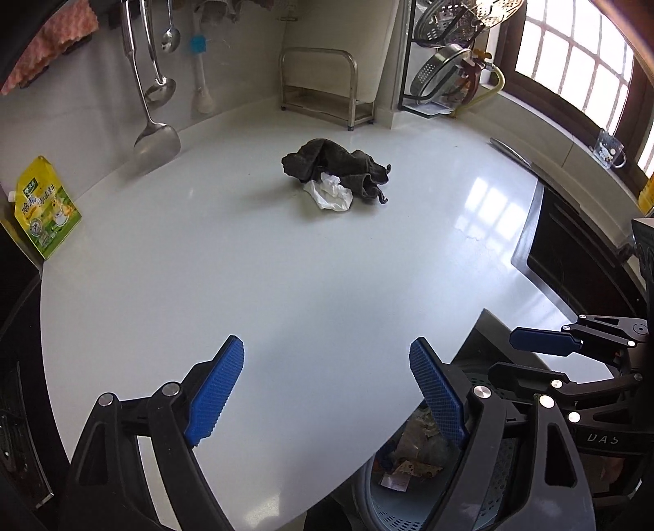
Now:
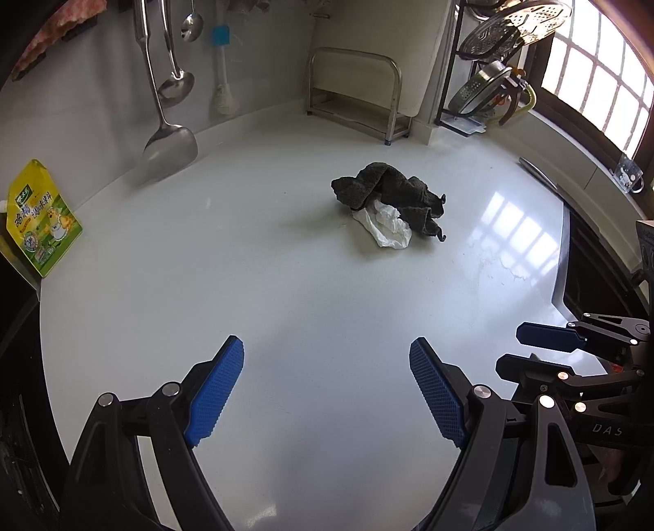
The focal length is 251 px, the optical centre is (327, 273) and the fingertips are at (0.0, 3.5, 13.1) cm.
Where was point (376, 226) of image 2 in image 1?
[319, 192]
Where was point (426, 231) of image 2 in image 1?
[366, 195]
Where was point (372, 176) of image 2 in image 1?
[312, 149]
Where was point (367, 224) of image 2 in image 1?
[312, 192]
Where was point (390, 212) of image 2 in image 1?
[332, 180]
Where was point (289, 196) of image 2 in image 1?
[252, 176]
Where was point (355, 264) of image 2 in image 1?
[301, 226]
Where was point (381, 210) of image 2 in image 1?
[324, 180]
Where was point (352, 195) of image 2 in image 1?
[294, 166]
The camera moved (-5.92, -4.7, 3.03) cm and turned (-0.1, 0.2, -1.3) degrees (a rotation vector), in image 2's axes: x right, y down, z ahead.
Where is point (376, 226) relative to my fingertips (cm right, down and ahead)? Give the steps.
Match in image 1: (319, 192)
Lens distortion: small
Corrected for the turn = (319, 192) rotated by (0.1, -0.2, 1.3) degrees = (320, 191)
Parallax in x = 320 - 376 = -56 px
Pixels from centre = 320 - 327 = -7 px
Depth = (focal length * move right - pixels from centre * move ahead) / parallax = (251 * (-5.92) - (-7) * 3.03) / (-56) = (-1485.92 - (-21.21)) / (-56) = -1464.71 / (-56) = 26.2 cm
Right of the camera: about 5.3 cm
Down from the camera: about -5.0 cm
From the fingertips = (right, down, depth) - fingertips = (5.3, -5.0, 26.2) - (0.0, 3.5, 13.1) = (5.3, -8.5, 13.1) cm
Would the fingertips close on that exact spot? no
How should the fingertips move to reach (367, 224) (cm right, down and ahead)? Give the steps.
Match in image 1: (312, 192)
Lens distortion: small
Corrected for the turn = (312, 192) rotated by (0.1, -0.2, 1.3) degrees = (313, 191)
Parallax in x = 313 - 367 = -54 px
Pixels from centre = 313 - 327 = -14 px
Depth = (focal length * move right - pixels from centre * move ahead) / parallax = (251 * (-5.92) - (-14) * 3.03) / (-54) = (-1485.92 - (-42.42)) / (-54) = -1443.5 / (-54) = 26.7 cm
Right of the camera: about 4.4 cm
Down from the camera: about -5.4 cm
From the fingertips = (right, down, depth) - fingertips = (4.4, -5.4, 26.7) - (0.0, 3.5, 13.1) = (4.4, -8.9, 13.6) cm
Would the fingertips close on that exact spot? no
